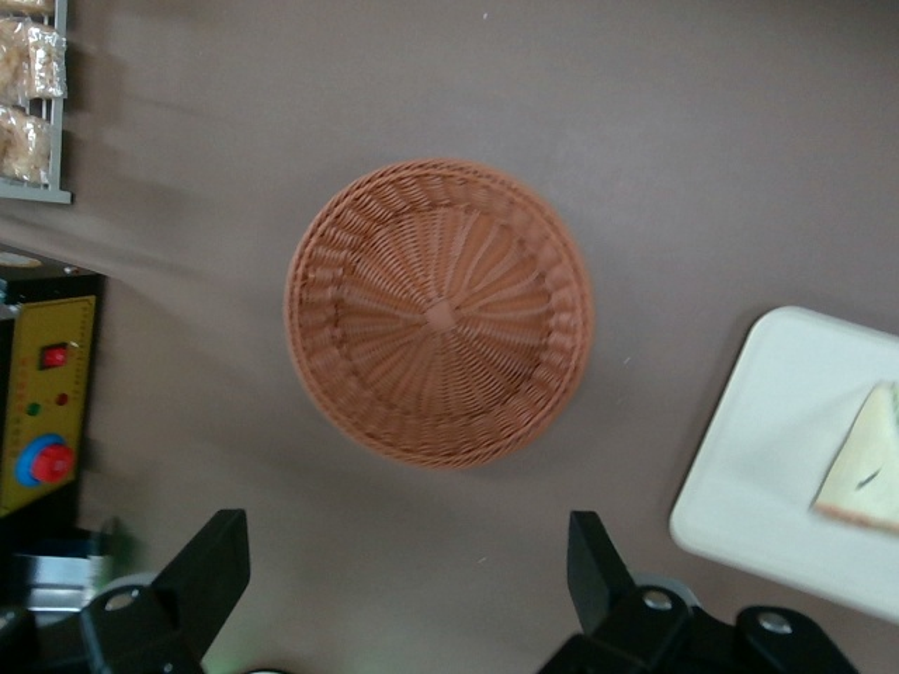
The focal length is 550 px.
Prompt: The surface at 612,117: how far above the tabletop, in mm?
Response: 0 mm

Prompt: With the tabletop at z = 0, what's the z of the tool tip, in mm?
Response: 411 mm

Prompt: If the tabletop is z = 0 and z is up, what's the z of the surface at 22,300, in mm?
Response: 109 mm

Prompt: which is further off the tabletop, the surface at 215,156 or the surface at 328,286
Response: the surface at 328,286

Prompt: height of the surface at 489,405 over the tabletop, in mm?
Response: 17 mm

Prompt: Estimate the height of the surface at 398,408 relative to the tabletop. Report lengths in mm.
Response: 18 mm

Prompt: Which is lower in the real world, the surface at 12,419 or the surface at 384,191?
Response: the surface at 384,191

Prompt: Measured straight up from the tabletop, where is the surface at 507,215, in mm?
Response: 24 mm

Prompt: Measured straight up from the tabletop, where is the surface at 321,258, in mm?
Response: 40 mm

